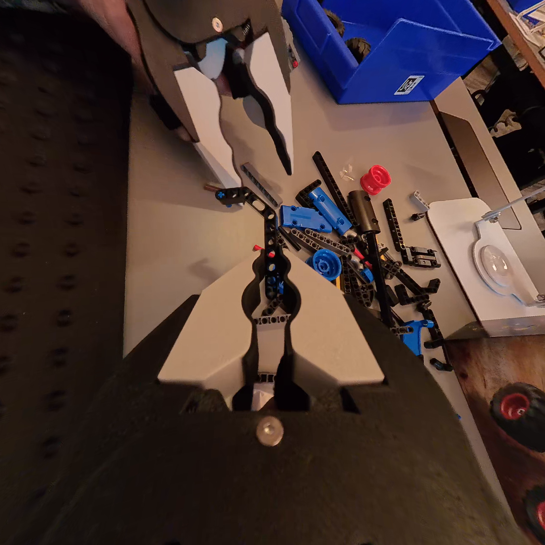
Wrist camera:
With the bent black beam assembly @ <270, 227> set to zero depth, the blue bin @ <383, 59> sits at fourteen centimetres.
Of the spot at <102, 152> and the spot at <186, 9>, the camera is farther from the spot at <102, 152>.
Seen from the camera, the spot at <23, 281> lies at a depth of thirteen centimetres.
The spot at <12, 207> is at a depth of fourteen centimetres.
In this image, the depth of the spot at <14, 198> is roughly fourteen centimetres.
